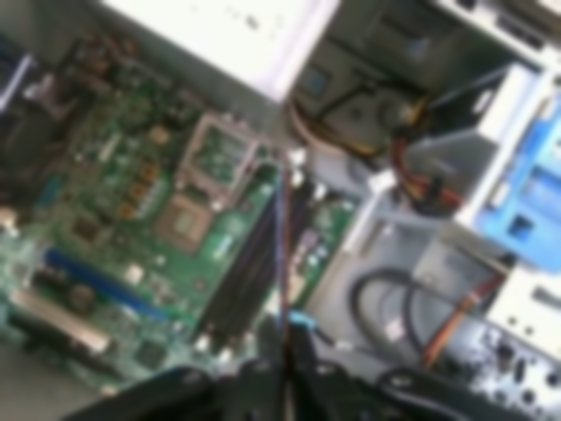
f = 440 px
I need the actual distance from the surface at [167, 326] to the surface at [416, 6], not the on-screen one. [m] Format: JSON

{"answer_m": 0.292}

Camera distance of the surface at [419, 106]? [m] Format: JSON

{"answer_m": 0.336}

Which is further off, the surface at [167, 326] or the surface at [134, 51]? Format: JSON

{"answer": "surface at [167, 326]"}

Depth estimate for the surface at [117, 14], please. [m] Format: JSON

{"answer_m": 0.217}

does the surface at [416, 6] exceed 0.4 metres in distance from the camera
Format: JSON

{"answer": false}

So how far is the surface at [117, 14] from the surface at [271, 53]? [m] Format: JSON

{"answer_m": 0.083}

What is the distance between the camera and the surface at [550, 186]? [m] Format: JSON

{"answer_m": 0.221}

